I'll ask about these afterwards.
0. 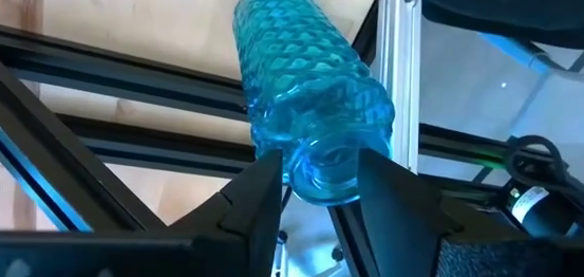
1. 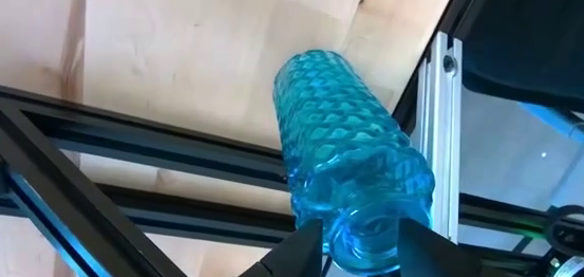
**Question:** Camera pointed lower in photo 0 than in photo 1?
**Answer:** yes

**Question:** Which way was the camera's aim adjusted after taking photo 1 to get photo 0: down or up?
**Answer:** down

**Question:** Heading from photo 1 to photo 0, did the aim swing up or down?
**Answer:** down

